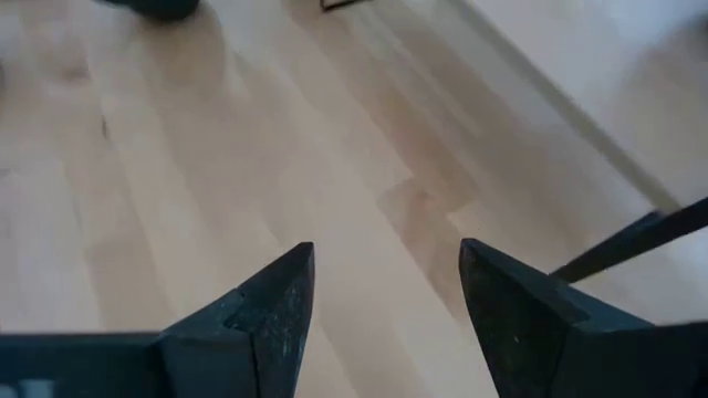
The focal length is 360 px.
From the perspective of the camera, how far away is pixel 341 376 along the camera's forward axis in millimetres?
260

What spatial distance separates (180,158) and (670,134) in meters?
0.36

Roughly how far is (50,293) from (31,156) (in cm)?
14.5

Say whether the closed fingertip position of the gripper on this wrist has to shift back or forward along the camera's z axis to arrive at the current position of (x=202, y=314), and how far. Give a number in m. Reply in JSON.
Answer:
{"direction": "back", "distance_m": 0.045}

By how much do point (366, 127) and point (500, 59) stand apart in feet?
0.63

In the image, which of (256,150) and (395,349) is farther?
(256,150)

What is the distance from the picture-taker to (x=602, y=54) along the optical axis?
0.21 metres

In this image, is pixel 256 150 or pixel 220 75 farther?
pixel 220 75

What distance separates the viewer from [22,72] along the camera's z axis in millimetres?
385

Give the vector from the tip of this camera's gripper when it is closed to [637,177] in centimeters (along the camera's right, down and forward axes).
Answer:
(13.3, -3.0, 7.1)

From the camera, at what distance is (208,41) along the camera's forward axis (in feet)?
1.37

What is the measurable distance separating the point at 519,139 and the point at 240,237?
0.29 m

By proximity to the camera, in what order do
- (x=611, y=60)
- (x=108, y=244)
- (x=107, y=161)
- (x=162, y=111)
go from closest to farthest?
(x=611, y=60), (x=108, y=244), (x=107, y=161), (x=162, y=111)

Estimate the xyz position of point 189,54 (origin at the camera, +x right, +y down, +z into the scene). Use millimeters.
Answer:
(-187, -166, 407)

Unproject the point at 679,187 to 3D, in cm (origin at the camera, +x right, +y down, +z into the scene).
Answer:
(15.7, -0.6, 17.1)

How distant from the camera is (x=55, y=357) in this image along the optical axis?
0.03 m

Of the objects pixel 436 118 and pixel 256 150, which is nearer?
pixel 256 150

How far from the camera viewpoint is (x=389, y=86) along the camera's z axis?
0.40 m

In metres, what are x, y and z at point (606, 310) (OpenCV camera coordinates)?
(0.046, 0.020, 0.065)

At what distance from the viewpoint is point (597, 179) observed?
34.8cm

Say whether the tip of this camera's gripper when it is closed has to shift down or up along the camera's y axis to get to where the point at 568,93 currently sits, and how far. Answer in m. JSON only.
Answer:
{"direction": "up", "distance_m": 0.078}

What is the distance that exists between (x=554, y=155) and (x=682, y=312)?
16.7cm

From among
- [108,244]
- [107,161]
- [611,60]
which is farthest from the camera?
[107,161]

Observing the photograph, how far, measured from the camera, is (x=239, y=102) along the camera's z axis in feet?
1.24

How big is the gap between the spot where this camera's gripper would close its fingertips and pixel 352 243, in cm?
20.0

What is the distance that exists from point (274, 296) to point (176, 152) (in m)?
0.32

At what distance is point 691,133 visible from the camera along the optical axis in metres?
0.19
